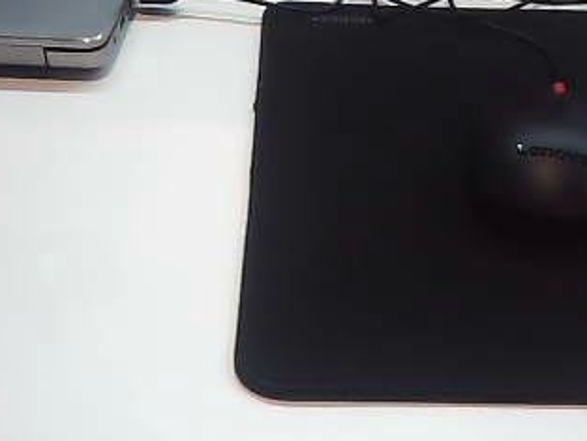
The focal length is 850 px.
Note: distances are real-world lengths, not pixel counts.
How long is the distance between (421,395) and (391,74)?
204mm

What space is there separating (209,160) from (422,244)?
0.101 m

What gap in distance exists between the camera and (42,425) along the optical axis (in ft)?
0.821

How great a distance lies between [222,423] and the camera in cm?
25.1

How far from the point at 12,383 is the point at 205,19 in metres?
0.264

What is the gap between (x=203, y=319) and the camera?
0.937 ft

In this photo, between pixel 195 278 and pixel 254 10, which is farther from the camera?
pixel 254 10

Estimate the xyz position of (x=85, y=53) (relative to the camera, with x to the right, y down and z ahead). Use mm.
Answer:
(-97, -78, 402)

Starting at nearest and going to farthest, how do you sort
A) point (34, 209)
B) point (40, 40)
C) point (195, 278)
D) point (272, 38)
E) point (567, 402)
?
point (567, 402) < point (195, 278) < point (34, 209) < point (40, 40) < point (272, 38)

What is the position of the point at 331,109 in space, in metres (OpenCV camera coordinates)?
(0.017, -0.051, 0.391)

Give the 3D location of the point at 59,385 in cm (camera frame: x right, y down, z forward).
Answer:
(-7.1, 5.0, 26.2)

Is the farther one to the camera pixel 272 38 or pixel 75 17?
pixel 272 38

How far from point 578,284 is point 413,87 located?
0.147 metres

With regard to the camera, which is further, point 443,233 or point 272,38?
point 272,38

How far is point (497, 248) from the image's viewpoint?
1.028 ft

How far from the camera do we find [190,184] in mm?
346

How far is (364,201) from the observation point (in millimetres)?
335

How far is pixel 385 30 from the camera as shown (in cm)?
45.7

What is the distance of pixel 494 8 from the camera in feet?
1.595

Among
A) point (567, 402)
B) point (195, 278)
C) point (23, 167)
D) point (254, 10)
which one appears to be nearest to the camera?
point (567, 402)

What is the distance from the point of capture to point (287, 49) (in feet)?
1.432

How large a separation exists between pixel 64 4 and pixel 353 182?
0.606 ft

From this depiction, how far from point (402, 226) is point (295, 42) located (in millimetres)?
160
